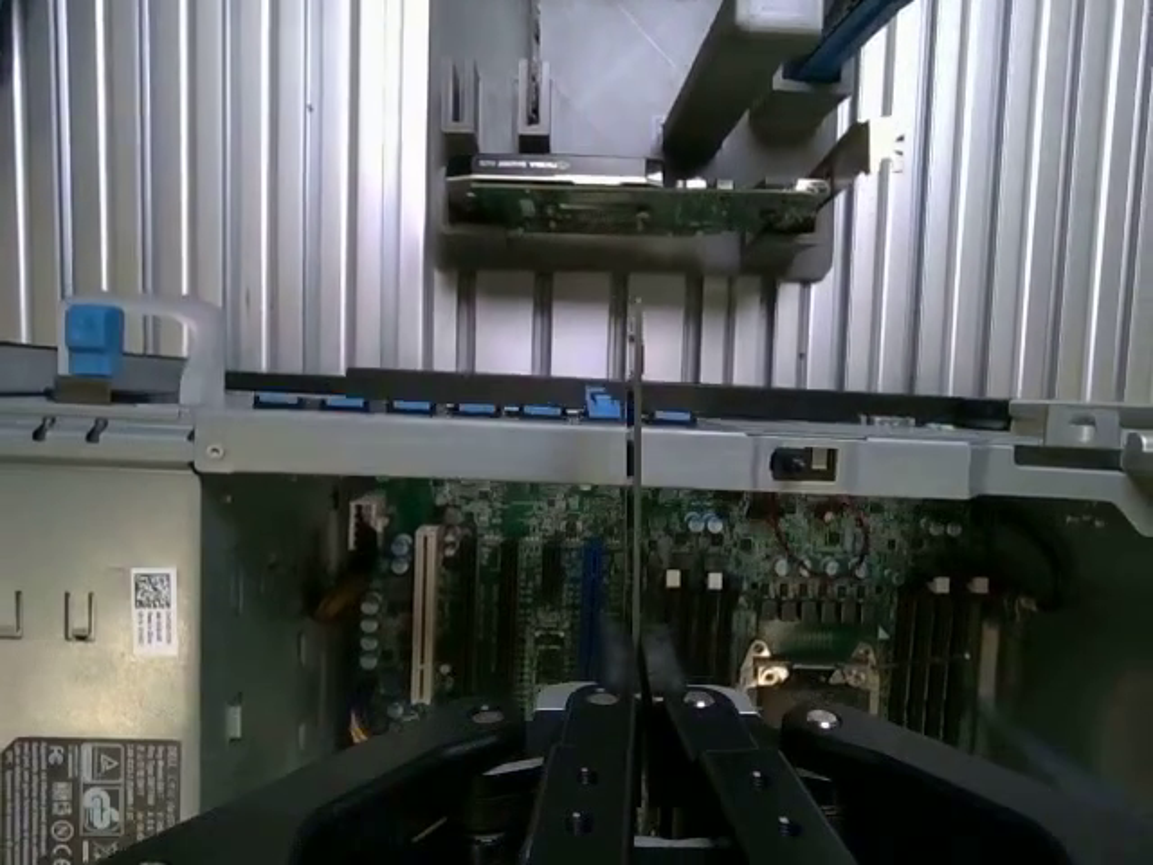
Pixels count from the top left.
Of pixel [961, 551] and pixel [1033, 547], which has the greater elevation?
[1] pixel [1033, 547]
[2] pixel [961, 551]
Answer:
1
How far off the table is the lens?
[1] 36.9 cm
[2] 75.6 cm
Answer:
1
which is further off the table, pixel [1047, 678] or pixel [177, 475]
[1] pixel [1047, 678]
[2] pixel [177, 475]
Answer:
2
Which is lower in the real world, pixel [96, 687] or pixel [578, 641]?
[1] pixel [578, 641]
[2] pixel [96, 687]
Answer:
1
